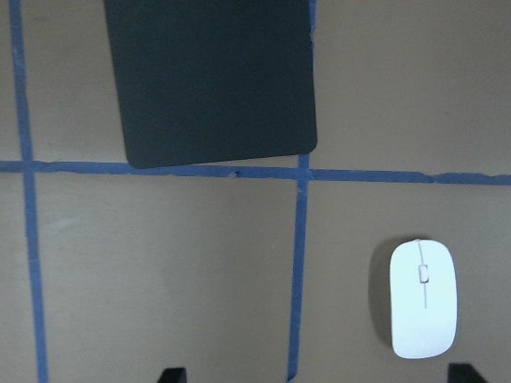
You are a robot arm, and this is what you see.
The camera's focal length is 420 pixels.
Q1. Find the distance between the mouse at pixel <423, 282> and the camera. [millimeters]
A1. Around 368 millimeters

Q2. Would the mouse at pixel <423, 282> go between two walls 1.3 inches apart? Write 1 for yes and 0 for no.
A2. 0

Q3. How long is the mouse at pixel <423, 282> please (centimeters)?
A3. Around 10.8 centimeters

